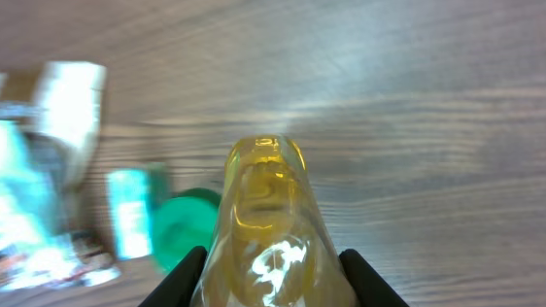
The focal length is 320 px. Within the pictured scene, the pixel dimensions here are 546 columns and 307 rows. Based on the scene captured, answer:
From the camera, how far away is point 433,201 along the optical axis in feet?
0.878

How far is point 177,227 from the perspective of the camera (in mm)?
225

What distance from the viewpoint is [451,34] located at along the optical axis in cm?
24.8

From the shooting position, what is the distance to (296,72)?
0.277 m

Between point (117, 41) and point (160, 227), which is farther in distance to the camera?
point (117, 41)

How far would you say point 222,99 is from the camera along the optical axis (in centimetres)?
29.3

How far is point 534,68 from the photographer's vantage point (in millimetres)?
239

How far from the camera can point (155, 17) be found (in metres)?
0.296

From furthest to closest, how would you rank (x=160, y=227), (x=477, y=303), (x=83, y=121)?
(x=83, y=121), (x=477, y=303), (x=160, y=227)

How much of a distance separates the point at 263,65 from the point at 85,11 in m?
0.187

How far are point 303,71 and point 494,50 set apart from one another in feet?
0.506

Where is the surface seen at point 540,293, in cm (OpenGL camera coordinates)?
(22.8, -12.0, -26.0)

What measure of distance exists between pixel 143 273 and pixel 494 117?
1.191ft

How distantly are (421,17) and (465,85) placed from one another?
0.066m

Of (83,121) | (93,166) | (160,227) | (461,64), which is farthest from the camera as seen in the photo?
(93,166)

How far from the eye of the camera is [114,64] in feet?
1.021

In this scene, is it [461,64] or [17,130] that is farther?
[17,130]

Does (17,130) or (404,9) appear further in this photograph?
(17,130)

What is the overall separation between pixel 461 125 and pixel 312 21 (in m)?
0.154

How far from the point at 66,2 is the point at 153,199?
216 millimetres

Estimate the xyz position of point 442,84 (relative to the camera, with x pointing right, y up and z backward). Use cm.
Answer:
(14.1, 5.8, -25.4)

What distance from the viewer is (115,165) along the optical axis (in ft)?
1.066

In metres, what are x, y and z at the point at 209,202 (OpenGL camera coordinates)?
(-0.044, -0.034, -0.220)
